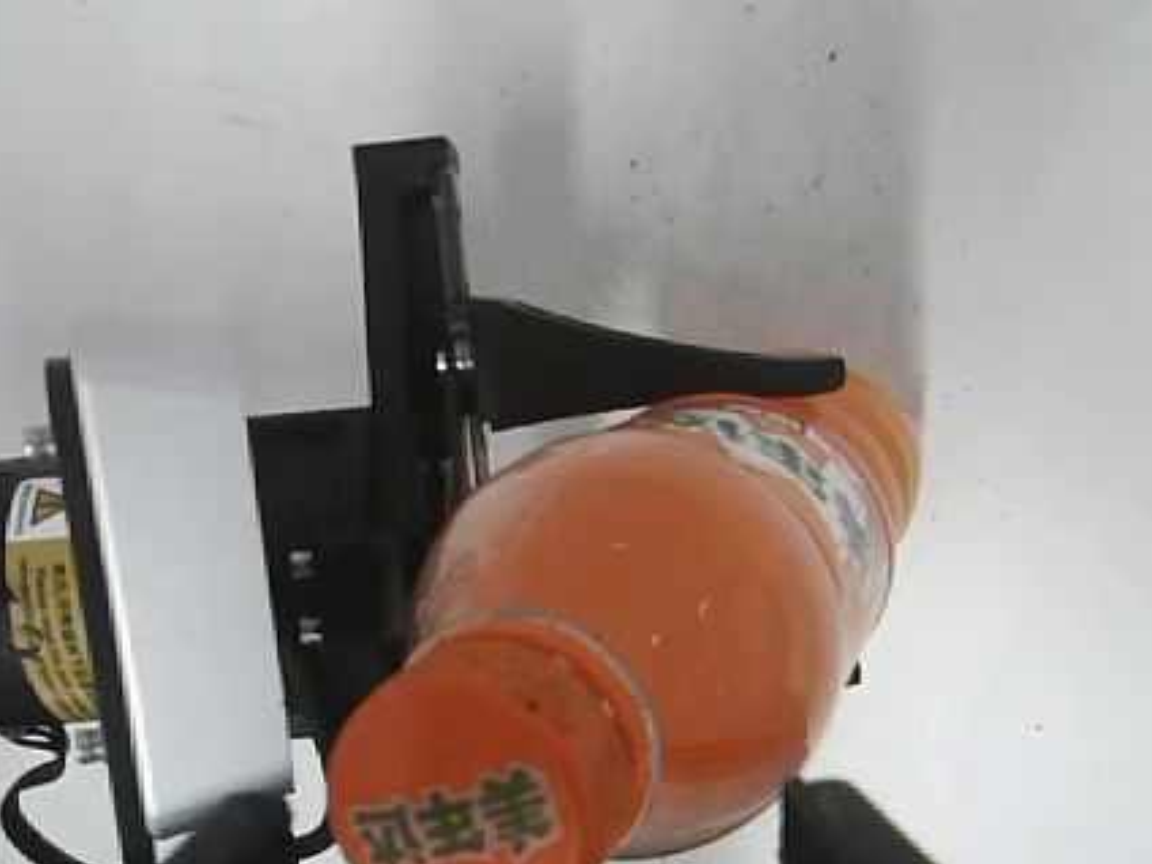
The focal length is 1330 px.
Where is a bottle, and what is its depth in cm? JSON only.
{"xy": [648, 609], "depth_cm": 15.9}
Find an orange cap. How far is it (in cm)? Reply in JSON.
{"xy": [493, 772], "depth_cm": 13.6}
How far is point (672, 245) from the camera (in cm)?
35.4
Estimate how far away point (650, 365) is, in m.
0.261
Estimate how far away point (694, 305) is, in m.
0.357
